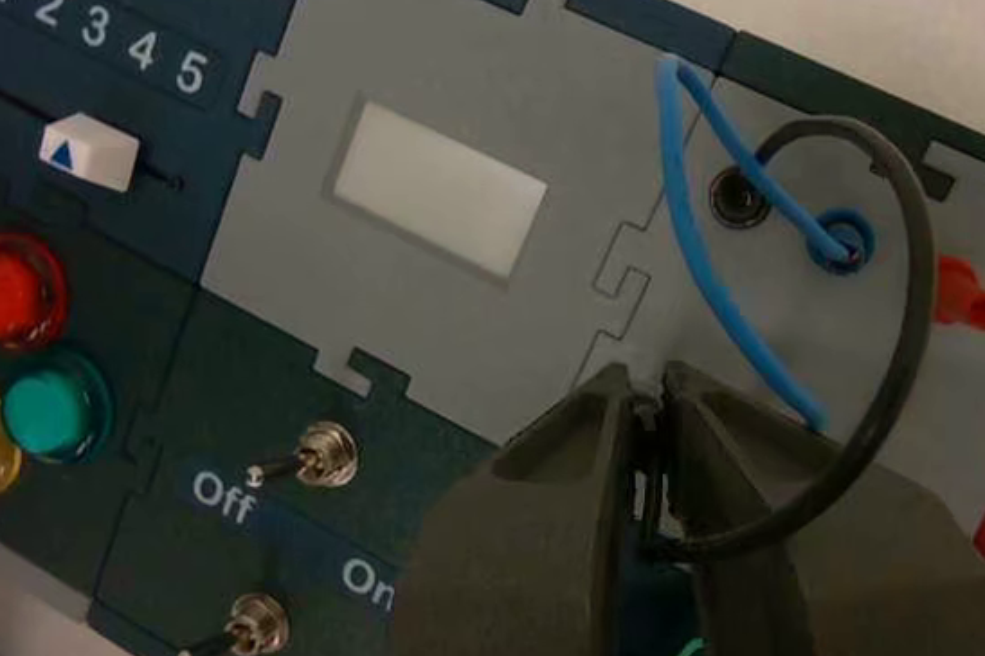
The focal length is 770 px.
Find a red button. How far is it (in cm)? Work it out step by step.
Pixel: (8, 283)
Opposite edges: (10, 235), (10, 346)
Size in the image = 346 - 235 = 111 px
Physical size ≈ 3.0 cm
Distance = focal length · physical size / size in the image = 770 · 3.0 / 111 = 20.8 cm
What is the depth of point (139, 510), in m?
0.21
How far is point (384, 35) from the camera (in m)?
0.18
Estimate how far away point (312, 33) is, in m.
0.18
